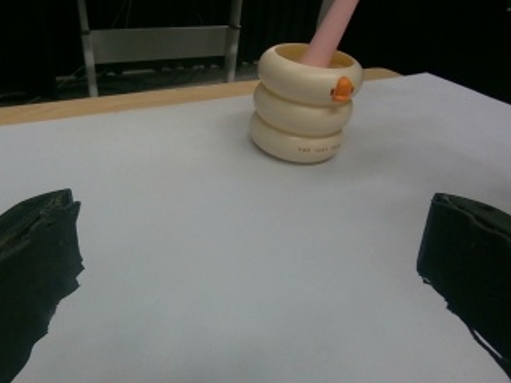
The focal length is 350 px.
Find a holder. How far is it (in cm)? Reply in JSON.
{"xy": [304, 102], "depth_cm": 32.2}
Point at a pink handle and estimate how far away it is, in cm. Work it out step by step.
Pixel: (331, 31)
Endpoints: (318, 25), (341, 37)
Size in pixels = √((341 − 318)² + (37 − 25)²) = 26 px
Real size ≈ 2.5 cm
Depth = focal length × real size ÷ size in pixels = 350 × 2.5 ÷ 26 = 33.7 cm
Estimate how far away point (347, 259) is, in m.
0.262
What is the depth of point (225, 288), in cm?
23.2
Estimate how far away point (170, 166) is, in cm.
34.0
